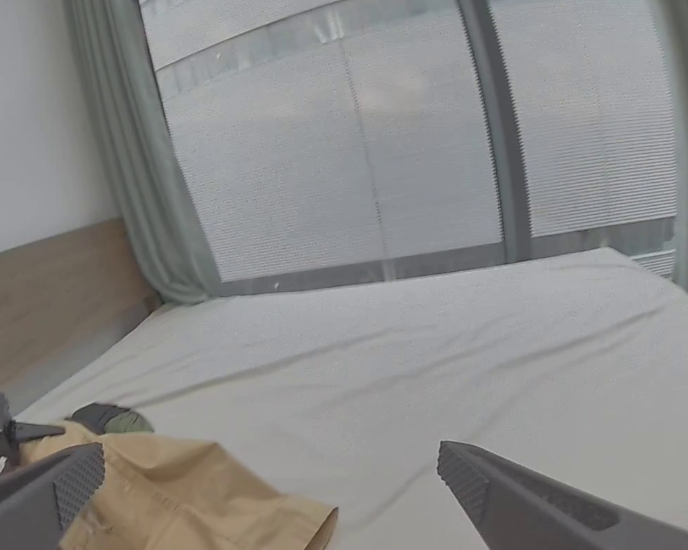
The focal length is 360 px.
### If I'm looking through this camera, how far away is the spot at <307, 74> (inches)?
52.7 inches.

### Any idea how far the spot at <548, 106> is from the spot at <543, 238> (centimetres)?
48.7 centimetres.

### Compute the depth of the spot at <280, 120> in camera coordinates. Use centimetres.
140.5 centimetres.

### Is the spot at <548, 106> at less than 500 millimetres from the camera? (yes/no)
No.

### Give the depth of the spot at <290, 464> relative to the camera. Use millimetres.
587 millimetres.

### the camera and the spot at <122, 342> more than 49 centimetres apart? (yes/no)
Yes.

